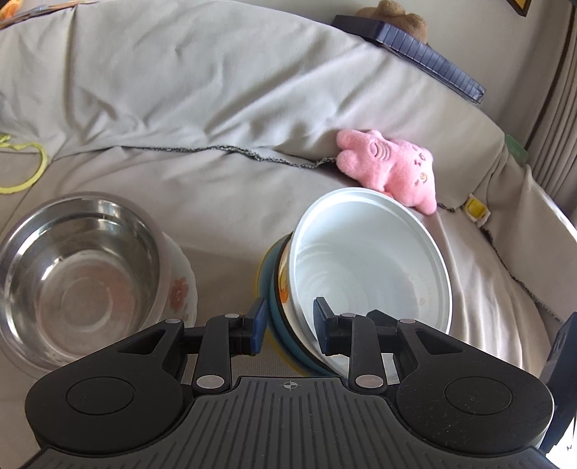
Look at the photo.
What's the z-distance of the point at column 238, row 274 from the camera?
Around 0.28 metres.
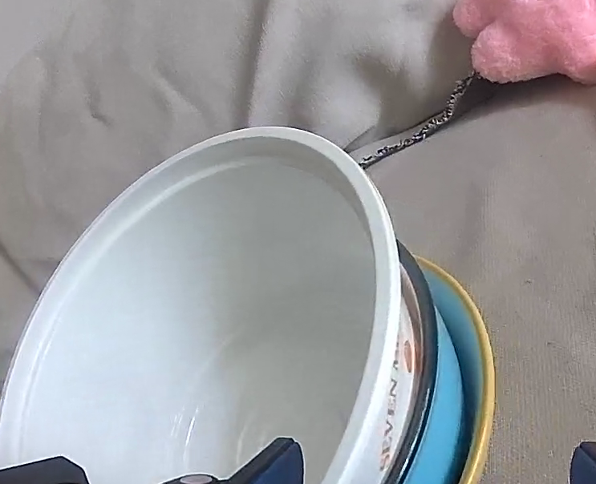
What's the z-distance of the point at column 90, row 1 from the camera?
Around 0.51 metres.
